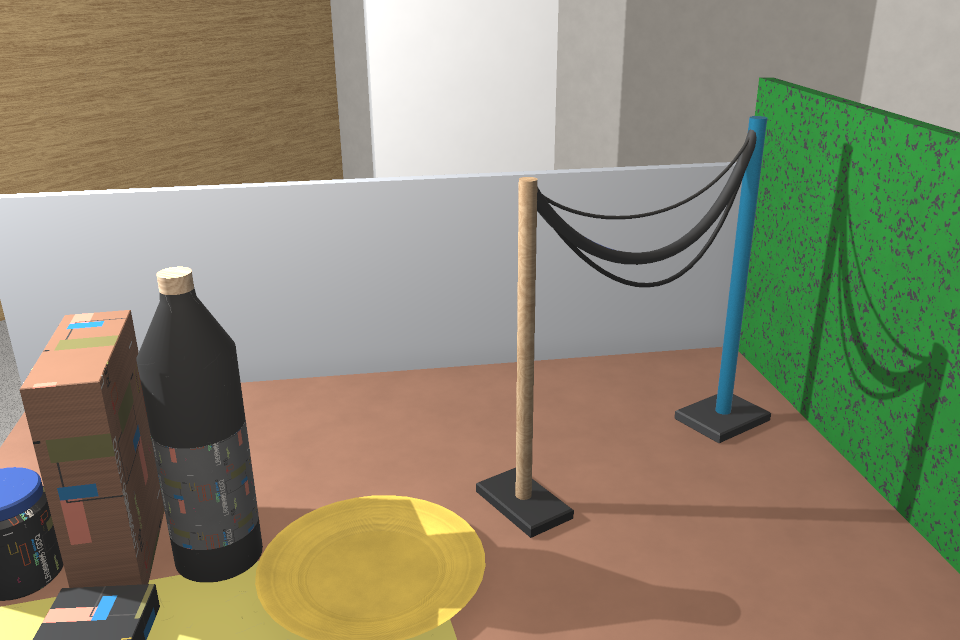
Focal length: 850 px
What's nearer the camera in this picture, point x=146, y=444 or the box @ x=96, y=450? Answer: box @ x=96, y=450
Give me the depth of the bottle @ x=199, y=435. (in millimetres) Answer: 783
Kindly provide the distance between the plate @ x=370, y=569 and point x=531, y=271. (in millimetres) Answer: 339
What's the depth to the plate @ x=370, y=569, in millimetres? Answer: 857
